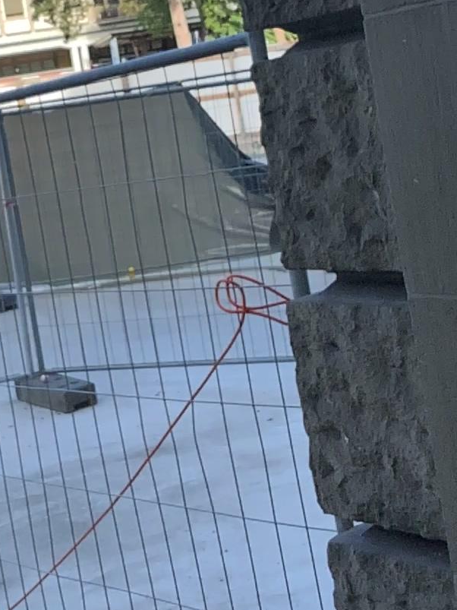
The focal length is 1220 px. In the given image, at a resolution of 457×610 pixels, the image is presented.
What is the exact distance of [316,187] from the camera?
248 centimetres

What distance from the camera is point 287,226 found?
2546mm

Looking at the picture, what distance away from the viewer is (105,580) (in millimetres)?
5103

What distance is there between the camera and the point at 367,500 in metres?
2.53

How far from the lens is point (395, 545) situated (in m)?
2.53

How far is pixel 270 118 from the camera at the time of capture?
2.54 m
